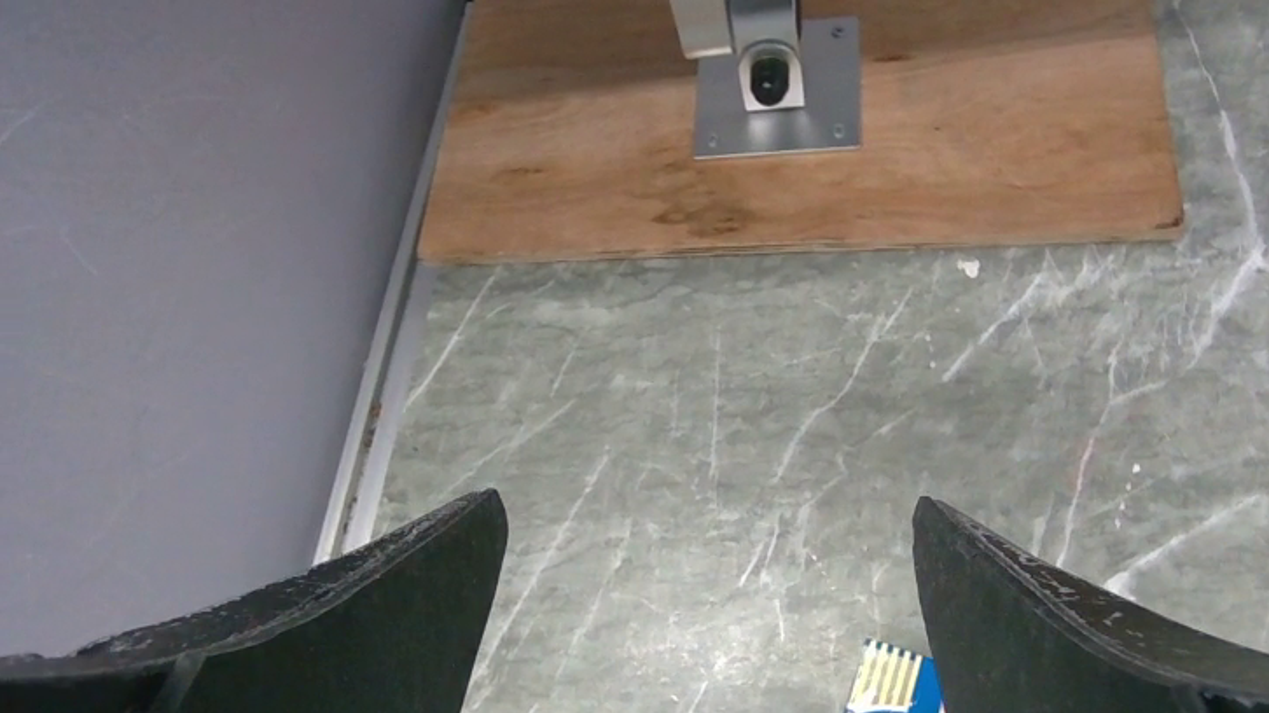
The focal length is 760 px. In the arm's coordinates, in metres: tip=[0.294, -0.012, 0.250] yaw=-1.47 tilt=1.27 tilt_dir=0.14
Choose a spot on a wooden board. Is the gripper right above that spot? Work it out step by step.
Wooden board: at (1018, 152)
Going straight down, the gripper lands at: (788, 641)
Gap right in the image ~ 0.136 m
Gap up in the image ~ 0.262 m
Image right, in the arm's axes = (cos(yaw), sin(yaw)) = (cos(-1.47), sin(-1.47)) = (0.101, -0.995)
Image up, in the arm's axes = (-sin(yaw), cos(yaw)) = (0.995, 0.101)
Move = gap right * image right + gap up * image up = 0.136 * (0.101, -0.995) + 0.262 * (0.995, 0.101) = (0.274, -0.109) m
Target = tip + move = (0.294, -0.012) + (0.274, -0.109) = (0.568, -0.121) m
Length of the move = sqrt(0.274**2 + (-0.109)**2) = 0.295 m
Lined up (within 0.02 m)? 0.295 >= 0.02, so no
